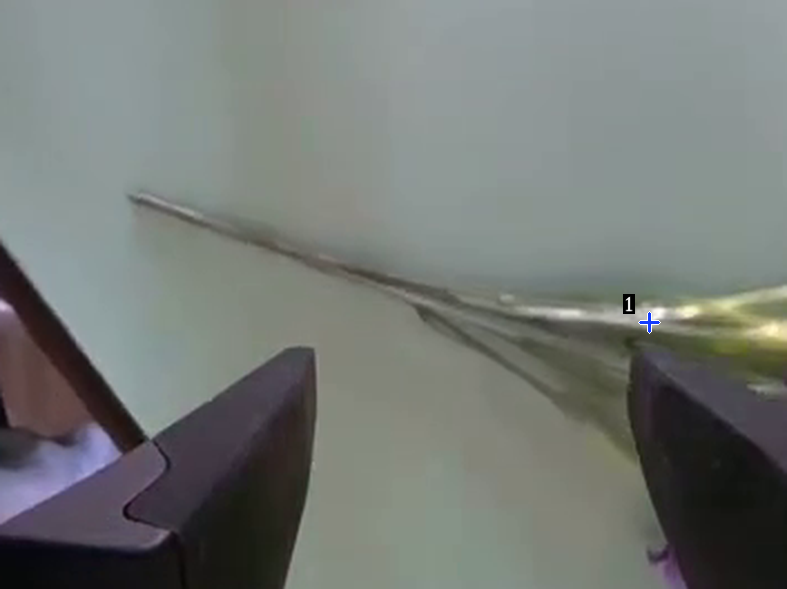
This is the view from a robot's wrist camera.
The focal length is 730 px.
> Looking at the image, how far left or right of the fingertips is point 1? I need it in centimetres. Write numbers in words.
seven centimetres right
